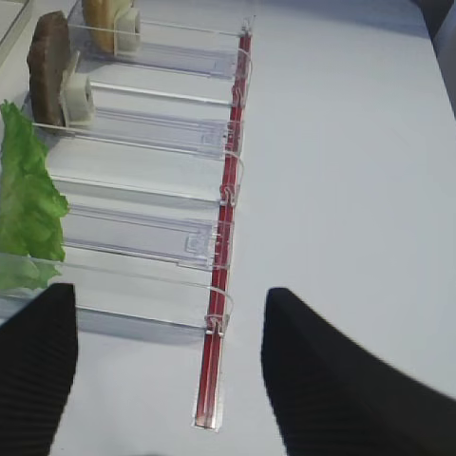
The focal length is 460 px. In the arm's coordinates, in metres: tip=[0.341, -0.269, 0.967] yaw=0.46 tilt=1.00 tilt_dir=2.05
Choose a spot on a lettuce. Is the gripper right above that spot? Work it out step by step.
Lettuce: at (27, 228)
Where the gripper would land: (182, 434)
Offset right in the picture ≈ -0.090 m
Offset up in the picture ≈ 0.102 m
Picture right, in the arm's axes = (cos(yaw), sin(yaw)) = (cos(0.46), sin(0.46)) = (0.896, 0.444)
Picture up, in the arm's axes = (-sin(yaw), cos(yaw)) = (-0.444, 0.896)
Move = offset right × picture right + offset up × picture up = -0.090 × (0.896, 0.444) + 0.102 × (-0.444, 0.896) = (-0.126, 0.051) m
Target = tip + move = (0.341, -0.269) + (-0.126, 0.051) = (0.215, -0.218) m
Distance to move = √((-0.126)² + 0.051²) = 0.136 m
Lined up (within 0.02 m)? 0.136 ≥ 0.02, so no
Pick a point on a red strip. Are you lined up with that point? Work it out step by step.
Red strip: at (213, 344)
Where the gripper would land: (182, 434)
Offset right in the picture ≈ 0.019 m
Offset up in the picture ≈ 0.053 m
Picture right, in the arm's axes = (cos(yaw), sin(yaw)) = (cos(0.46), sin(0.46)) = (0.896, 0.444)
Picture up, in the arm's axes = (-sin(yaw), cos(yaw)) = (-0.444, 0.896)
Move = offset right × picture right + offset up × picture up = 0.019 × (0.896, 0.444) + 0.053 × (-0.444, 0.896) = (-0.007, 0.056) m
Target = tip + move = (0.341, -0.269) + (-0.007, 0.056) = (0.334, -0.213) m
Distance to move = √((-0.007)² + 0.056²) = 0.056 m
Lined up (within 0.02 m)? 0.056 ≥ 0.02, so no
